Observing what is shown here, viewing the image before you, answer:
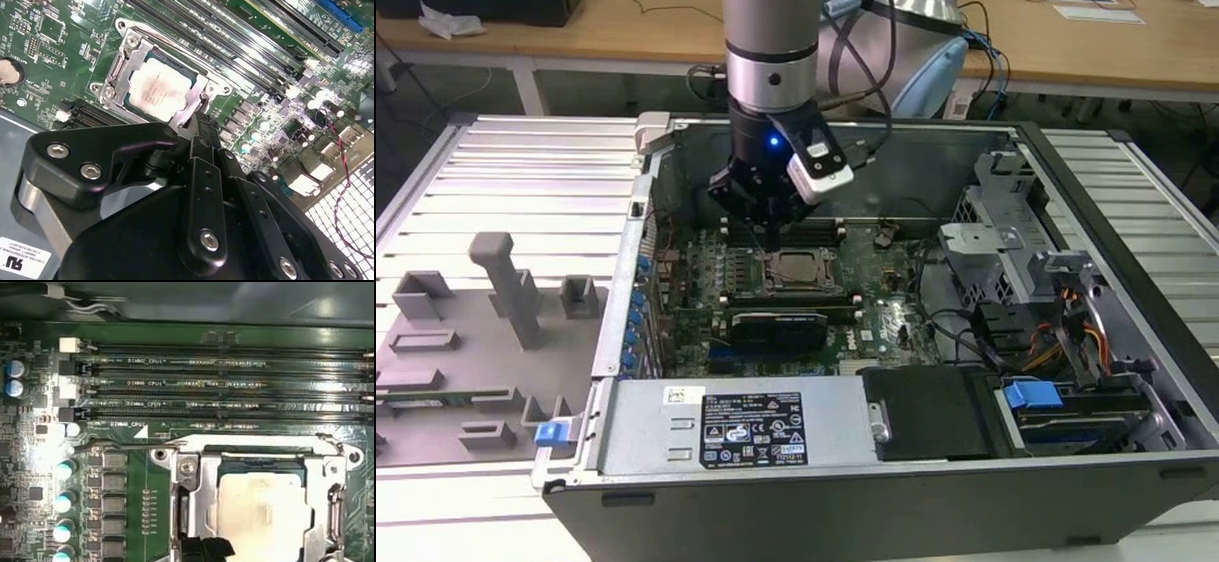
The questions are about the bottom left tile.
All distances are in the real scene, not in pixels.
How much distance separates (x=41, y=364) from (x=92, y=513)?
0.247ft

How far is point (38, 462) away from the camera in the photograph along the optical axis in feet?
0.671

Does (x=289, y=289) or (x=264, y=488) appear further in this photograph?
(x=264, y=488)

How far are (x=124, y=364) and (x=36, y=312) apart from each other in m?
0.046

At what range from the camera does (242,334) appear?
0.672ft

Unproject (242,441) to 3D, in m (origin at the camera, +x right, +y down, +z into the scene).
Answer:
(0.026, 0.009, 0.208)

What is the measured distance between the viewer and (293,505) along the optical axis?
206mm

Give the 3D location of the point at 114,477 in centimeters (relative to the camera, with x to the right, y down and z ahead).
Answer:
(-3.3, 2.6, 20.1)

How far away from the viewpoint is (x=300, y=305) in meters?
0.163

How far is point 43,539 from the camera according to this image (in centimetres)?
20.8

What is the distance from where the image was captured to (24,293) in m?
0.146

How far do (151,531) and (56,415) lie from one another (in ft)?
0.235

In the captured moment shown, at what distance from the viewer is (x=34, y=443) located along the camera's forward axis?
204 millimetres

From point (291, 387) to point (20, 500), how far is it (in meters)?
0.140

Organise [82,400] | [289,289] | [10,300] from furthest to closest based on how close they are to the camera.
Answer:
1. [82,400]
2. [10,300]
3. [289,289]

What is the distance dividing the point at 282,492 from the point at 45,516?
0.112 metres

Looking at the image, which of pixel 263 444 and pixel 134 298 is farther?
pixel 263 444

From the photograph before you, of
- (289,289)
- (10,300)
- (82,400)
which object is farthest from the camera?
(82,400)

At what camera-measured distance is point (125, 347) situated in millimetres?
201

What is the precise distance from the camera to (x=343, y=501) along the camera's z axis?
0.209 metres

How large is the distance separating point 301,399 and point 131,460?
0.285 ft

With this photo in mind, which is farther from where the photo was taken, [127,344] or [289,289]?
[127,344]

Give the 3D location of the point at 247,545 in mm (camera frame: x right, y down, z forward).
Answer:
(28, 58, 206)
